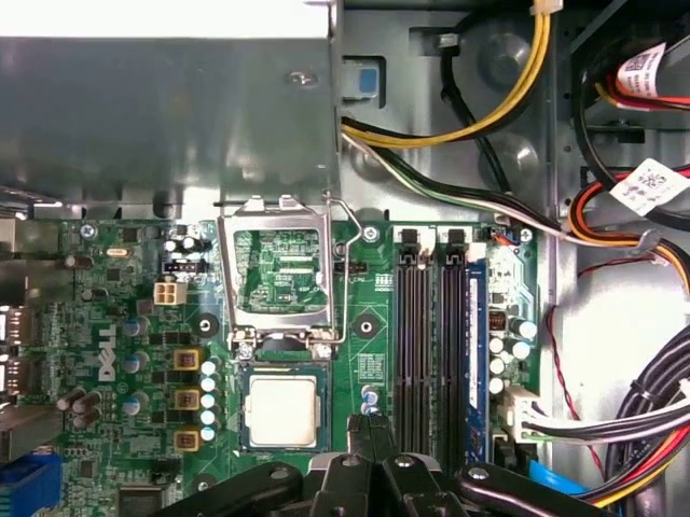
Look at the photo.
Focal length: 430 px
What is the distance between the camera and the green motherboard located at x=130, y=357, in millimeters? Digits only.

192

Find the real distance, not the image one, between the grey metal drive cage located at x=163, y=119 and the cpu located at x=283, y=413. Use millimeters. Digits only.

141

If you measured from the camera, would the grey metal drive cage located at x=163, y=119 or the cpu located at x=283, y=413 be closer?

grey metal drive cage

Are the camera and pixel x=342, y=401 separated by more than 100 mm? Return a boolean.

true

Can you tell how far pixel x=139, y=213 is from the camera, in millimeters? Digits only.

208

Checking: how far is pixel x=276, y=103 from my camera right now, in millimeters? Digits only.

84

